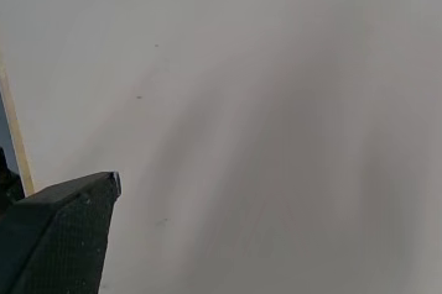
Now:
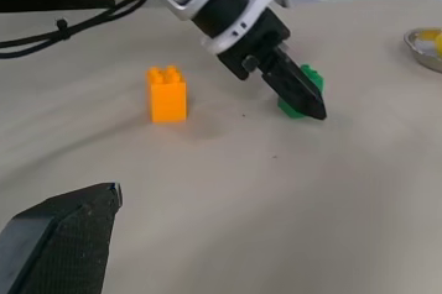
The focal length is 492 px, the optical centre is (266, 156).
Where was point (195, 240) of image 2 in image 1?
out of view
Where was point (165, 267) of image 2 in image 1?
out of view
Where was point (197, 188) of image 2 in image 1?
out of view
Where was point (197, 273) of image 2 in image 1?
out of view
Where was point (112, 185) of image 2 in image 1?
on the gripper
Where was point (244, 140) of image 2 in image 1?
out of view
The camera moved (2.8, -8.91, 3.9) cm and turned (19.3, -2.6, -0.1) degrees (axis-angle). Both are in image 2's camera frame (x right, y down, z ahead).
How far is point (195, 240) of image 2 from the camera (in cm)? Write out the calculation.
In image 1: out of view, so can't triangulate
Estimated depth ≈ 30.9 cm
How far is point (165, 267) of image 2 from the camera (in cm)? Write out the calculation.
In image 1: out of view, so can't triangulate
Estimated depth ≈ 28.7 cm
